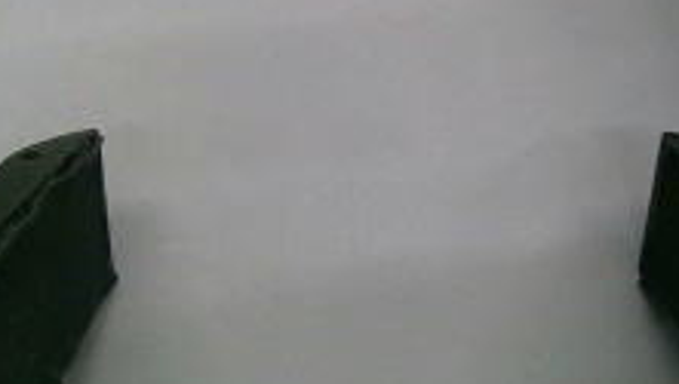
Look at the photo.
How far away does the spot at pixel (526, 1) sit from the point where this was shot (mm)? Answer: That's 160 mm.
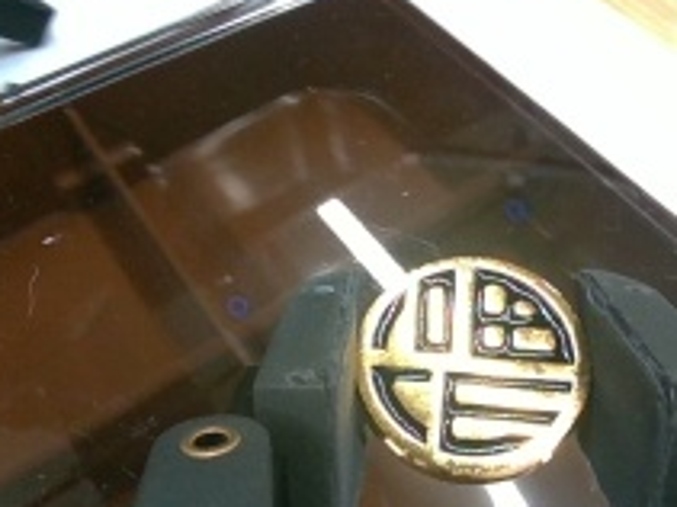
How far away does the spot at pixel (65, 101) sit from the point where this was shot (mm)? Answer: That's 268 mm.
